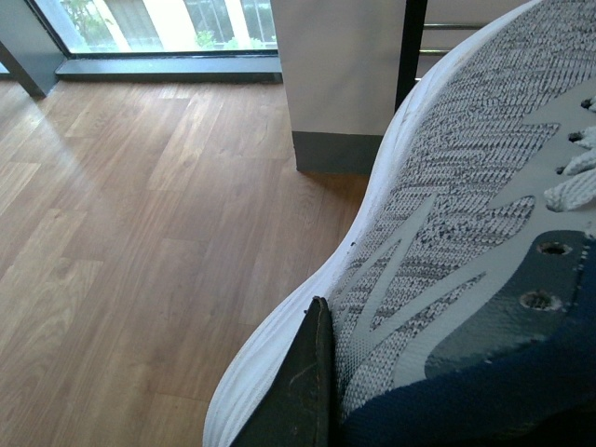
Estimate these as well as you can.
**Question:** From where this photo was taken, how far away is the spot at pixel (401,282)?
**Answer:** 80 mm.

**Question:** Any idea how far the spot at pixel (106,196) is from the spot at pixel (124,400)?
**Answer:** 544 mm.

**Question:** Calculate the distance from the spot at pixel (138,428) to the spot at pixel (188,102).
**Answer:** 913 mm.

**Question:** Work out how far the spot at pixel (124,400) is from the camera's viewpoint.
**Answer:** 673 mm.

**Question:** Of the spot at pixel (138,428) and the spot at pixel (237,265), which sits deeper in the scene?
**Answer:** The spot at pixel (237,265).

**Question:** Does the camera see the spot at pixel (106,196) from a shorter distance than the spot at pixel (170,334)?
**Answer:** No.

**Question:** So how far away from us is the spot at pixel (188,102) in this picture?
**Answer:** 1167 mm.

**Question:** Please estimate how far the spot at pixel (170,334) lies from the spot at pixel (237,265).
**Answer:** 188 mm.

